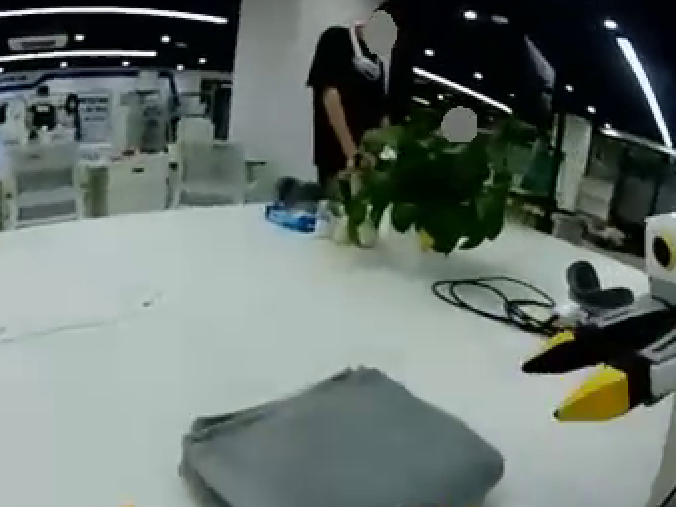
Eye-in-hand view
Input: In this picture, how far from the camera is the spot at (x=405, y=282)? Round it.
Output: ~76 centimeters.
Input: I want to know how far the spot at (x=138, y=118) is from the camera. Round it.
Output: ~319 centimeters.
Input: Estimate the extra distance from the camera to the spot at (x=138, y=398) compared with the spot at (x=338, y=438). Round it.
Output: ~7 centimeters.
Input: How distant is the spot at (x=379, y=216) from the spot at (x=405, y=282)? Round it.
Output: ~14 centimeters.
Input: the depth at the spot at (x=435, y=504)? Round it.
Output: ~22 centimeters.
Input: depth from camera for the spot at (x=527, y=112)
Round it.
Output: ~183 centimeters.
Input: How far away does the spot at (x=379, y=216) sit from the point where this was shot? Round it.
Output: ~80 centimeters.
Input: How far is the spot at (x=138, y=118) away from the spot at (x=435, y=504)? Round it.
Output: ~368 centimeters.
